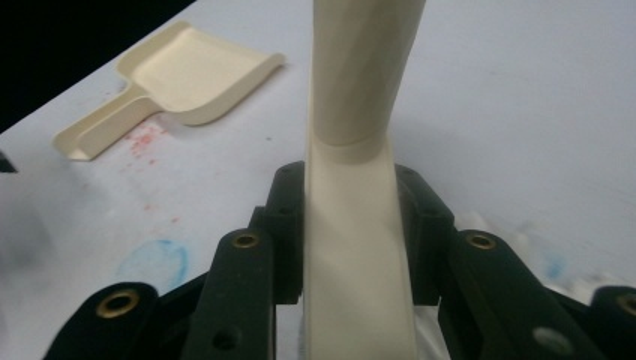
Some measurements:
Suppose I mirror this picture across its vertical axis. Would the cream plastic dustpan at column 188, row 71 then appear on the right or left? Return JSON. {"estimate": "right"}
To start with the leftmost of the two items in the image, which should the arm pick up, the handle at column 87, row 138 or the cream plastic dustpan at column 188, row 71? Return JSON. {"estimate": "the handle"}
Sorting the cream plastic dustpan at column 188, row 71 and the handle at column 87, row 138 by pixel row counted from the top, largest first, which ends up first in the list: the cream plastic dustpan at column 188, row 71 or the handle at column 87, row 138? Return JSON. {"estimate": "the handle"}
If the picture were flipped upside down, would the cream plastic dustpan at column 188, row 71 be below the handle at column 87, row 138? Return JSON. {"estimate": "yes"}
